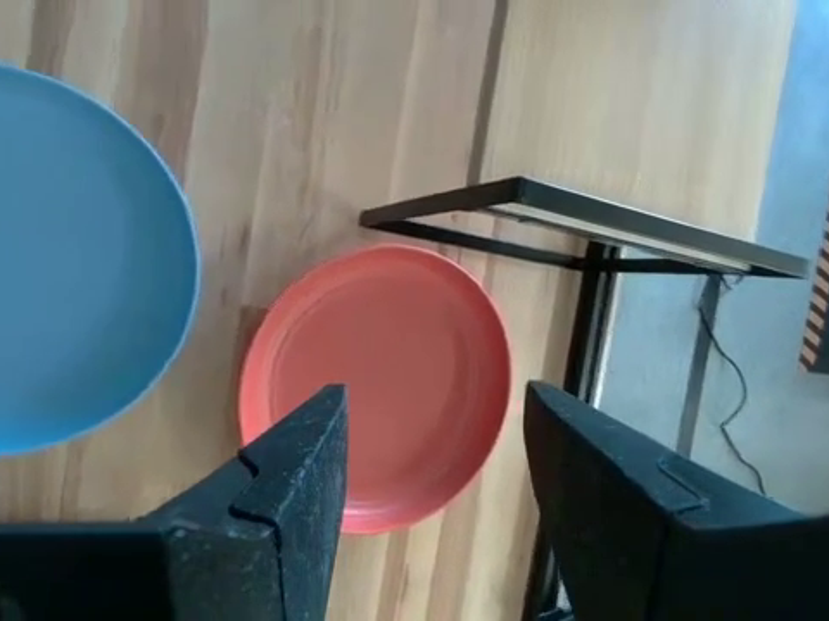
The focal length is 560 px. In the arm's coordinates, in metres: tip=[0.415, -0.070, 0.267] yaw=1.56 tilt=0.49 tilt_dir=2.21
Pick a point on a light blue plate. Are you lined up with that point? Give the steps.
Light blue plate: at (11, 247)
Going straight down, the gripper lands at: (240, 311)
Gap right in the picture ≈ -0.125 m
Gap up in the picture ≈ 0.040 m
Picture right, in the arm's axes = (cos(yaw), sin(yaw)) = (cos(1.56), sin(1.56)) = (0.011, 1.000)
Picture up, in the arm's axes = (-sin(yaw), cos(yaw)) = (-1.000, 0.011)
Move = gap right × picture right + gap up × picture up = -0.125 × (0.011, 1.000) + 0.040 × (-1.000, 0.011) = (-0.041, -0.125) m
New position = tip + move = (0.415, -0.070) + (-0.041, -0.125) = (0.374, -0.195) m
Distance to move = √((-0.041)² + (-0.125)²) = 0.132 m
Lined up (within 0.02 m)? 0.132 ≥ 0.02, so no
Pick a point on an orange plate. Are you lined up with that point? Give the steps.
Orange plate: at (384, 326)
Going straight down, the gripper lands at: (240, 311)
Gap right in the picture ≈ 0.098 m
Gap up in the picture ≈ -0.013 m
Picture right, in the arm's axes = (cos(yaw), sin(yaw)) = (cos(1.56), sin(1.56)) = (0.011, 1.000)
Picture up, in the arm's axes = (-sin(yaw), cos(yaw)) = (-1.000, 0.011)
Move = gap right × picture right + gap up × picture up = 0.098 × (0.011, 1.000) + (-0.013) × (-1.000, 0.011) = (0.014, 0.098) m
New position = tip + move = (0.415, -0.070) + (0.014, 0.098) = (0.429, 0.028) m
Distance to move = √(0.014² + 0.098²) = 0.099 m
Lined up (within 0.02 m)? 0.099 ≥ 0.02, so no
